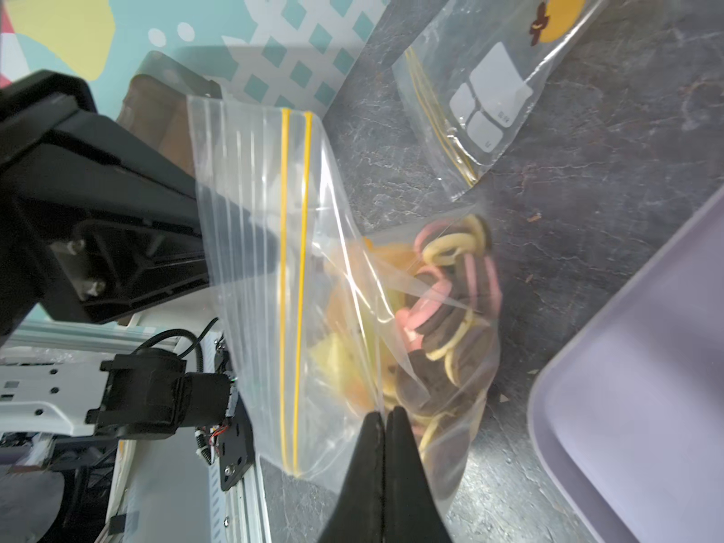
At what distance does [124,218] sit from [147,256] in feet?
0.09

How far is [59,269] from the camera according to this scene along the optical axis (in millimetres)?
112

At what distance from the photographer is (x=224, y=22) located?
0.44m

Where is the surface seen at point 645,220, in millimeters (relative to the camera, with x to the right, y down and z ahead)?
(155, -26, 155)

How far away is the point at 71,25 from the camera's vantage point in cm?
39.2

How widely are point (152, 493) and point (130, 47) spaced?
69.4 cm

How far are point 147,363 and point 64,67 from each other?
14.83 inches

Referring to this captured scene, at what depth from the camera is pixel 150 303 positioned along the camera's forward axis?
0.14 metres

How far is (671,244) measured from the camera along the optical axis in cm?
13.7

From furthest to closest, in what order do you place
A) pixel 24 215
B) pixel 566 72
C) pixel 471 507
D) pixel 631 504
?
pixel 566 72 → pixel 471 507 → pixel 631 504 → pixel 24 215

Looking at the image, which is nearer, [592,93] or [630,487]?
[630,487]

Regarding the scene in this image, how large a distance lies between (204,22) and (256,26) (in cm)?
7.0

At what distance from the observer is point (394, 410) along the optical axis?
9.3 cm

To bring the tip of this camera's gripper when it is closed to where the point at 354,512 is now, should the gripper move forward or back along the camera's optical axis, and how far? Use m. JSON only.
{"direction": "back", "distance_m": 0.035}

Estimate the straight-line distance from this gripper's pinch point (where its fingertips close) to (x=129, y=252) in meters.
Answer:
0.12

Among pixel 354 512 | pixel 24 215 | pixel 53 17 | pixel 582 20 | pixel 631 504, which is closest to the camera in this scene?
pixel 354 512

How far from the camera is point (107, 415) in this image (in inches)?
12.90

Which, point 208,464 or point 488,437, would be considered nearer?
point 488,437

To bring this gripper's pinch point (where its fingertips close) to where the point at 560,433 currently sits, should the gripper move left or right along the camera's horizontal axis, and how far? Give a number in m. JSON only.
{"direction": "right", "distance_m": 0.101}

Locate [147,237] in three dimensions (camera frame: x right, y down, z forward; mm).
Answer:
(-90, -13, 134)

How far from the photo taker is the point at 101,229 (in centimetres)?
11.4

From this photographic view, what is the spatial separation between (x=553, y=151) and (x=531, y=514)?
209 mm

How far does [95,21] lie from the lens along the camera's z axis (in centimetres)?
39.7

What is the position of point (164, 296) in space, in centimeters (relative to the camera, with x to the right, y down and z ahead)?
(-8.4, 1.0, 13.6)

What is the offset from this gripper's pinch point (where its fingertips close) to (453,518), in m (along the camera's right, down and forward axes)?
(0.052, 0.098, 0.097)

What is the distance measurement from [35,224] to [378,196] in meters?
0.27

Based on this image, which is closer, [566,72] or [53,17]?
[566,72]
